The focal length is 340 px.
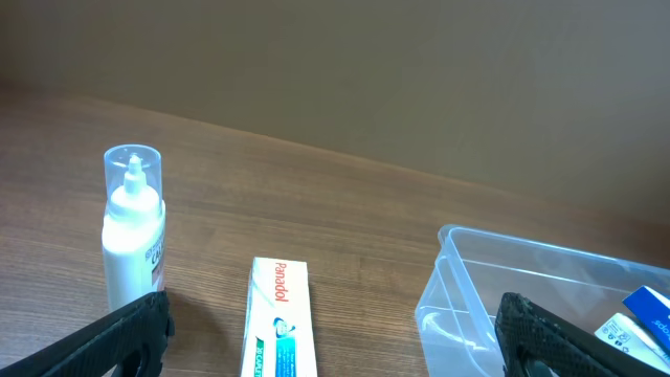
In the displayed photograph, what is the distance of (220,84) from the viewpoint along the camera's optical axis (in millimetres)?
553

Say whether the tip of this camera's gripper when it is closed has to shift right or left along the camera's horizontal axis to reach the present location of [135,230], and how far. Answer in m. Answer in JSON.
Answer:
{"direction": "left", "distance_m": 0.117}

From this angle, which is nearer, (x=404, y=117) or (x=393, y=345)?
(x=393, y=345)

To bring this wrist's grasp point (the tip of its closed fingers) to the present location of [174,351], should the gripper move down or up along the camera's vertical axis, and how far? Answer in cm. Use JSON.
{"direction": "down", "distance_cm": 8.4}

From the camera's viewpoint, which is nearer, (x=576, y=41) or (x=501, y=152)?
(x=576, y=41)

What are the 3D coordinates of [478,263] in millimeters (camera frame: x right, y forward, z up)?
(131, 311, -68)

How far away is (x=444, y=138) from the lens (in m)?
0.61

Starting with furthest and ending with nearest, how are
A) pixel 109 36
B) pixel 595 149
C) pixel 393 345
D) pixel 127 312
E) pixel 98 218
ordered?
1. pixel 595 149
2. pixel 109 36
3. pixel 98 218
4. pixel 393 345
5. pixel 127 312

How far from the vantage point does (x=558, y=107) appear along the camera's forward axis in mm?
581

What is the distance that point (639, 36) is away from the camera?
0.52 metres

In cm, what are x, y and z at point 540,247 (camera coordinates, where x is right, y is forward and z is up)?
(18.6, 30.7, -5.3)

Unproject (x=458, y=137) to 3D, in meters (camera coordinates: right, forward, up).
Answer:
(0.219, 0.609, 0.093)

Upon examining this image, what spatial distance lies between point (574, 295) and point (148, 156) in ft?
1.31

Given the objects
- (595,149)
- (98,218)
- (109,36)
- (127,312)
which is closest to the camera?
(127,312)

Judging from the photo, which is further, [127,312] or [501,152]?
[501,152]

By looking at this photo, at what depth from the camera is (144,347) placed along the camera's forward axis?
0.08 metres

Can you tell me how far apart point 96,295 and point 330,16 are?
0.45 m

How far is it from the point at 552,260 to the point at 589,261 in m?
0.04

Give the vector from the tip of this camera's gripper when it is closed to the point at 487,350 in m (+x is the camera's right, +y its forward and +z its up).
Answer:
(0.092, 0.107, -0.063)

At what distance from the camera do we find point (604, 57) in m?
0.54

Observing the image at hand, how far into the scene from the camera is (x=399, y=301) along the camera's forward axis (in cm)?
34.7

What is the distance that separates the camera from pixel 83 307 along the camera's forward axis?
255mm

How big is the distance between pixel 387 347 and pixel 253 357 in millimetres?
124

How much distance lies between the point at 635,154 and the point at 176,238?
79.0 centimetres

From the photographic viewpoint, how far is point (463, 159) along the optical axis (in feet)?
2.08

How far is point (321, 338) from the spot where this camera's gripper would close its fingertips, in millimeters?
212

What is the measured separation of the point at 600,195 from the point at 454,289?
24.60 inches
